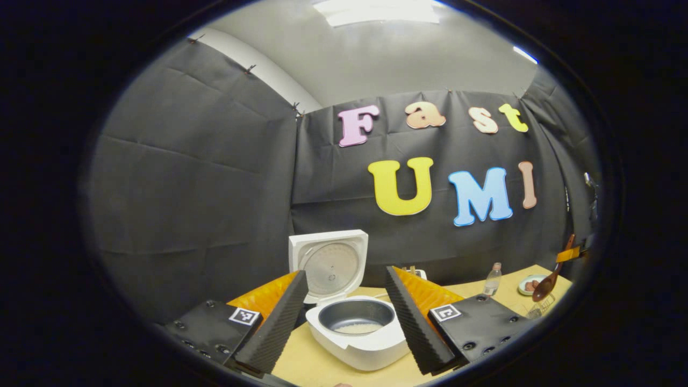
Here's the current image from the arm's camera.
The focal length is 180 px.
(1) Of the grey inner pot located at (356, 319) and the surface at (418, 126), which has the smaller depth?
Options: the grey inner pot located at (356, 319) | the surface at (418, 126)
Solution: the grey inner pot located at (356, 319)
(2) Which sits closer to the camera, the surface at (313, 130) or the surface at (260, 202), in this frame?
Options: the surface at (260, 202) | the surface at (313, 130)
Solution: the surface at (260, 202)
(3) Estimate the camera's range to the surface at (328, 222).
Options: 232.2 centimeters | 96.7 centimeters | 62.4 centimeters | 149.9 centimeters
Solution: 96.7 centimeters
(4) I need the actual distance from the grey inner pot located at (356, 319) to the surface at (418, 126), not the on-screen one.
Options: 113.5 centimeters | 36.4 centimeters | 64.3 centimeters | 200.6 centimeters
Solution: 113.5 centimeters
(5) how far the surface at (260, 202) from the surface at (328, 222)
Options: 66.0 centimeters | 40.7 centimeters | 15.4 centimeters | 25.1 centimeters
Solution: 40.7 centimeters
(6) In this image, which is closer: the surface at (281, 132) or the surface at (463, 198)?
Options: the surface at (281, 132) | the surface at (463, 198)
Solution: the surface at (463, 198)
(7) How far back from the lens is the surface at (451, 106)?
Options: 84.5 centimeters | 18.6 centimeters | 30.8 centimeters | 51.1 centimeters
Solution: 84.5 centimeters
